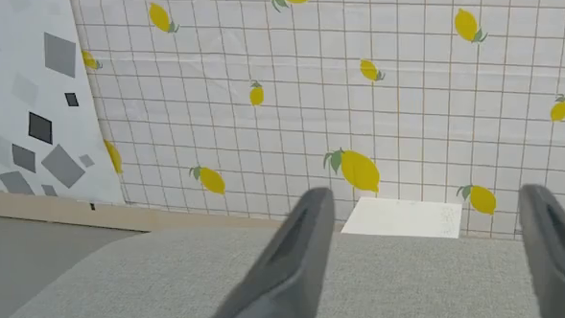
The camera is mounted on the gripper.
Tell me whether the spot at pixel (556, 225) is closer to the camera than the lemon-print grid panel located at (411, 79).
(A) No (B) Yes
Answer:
(B)
